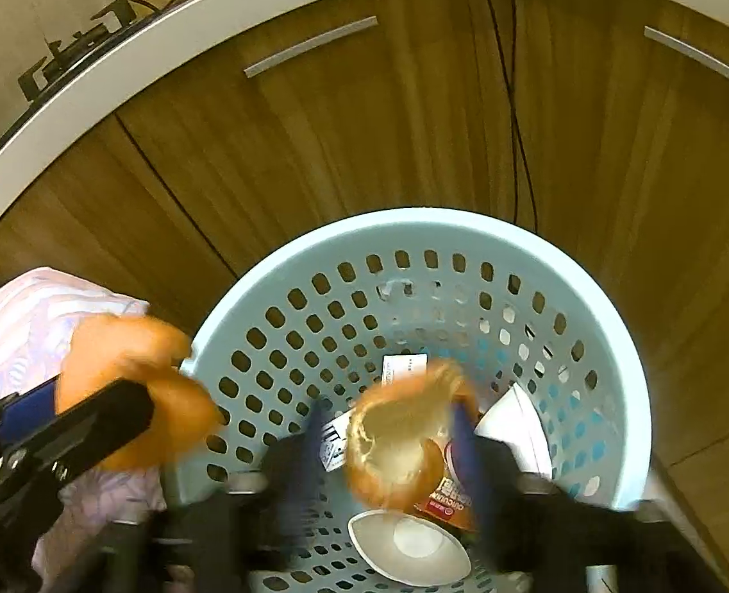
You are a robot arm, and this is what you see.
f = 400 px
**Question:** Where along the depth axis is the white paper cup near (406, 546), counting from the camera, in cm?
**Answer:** 25.0 cm

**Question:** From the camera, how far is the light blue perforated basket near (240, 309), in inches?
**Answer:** 10.2 in

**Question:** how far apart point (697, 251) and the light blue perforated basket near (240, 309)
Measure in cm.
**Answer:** 44.1 cm

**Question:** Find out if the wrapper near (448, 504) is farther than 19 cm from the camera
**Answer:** yes

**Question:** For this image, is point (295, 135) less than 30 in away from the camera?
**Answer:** yes

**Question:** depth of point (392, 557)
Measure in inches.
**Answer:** 9.8 in

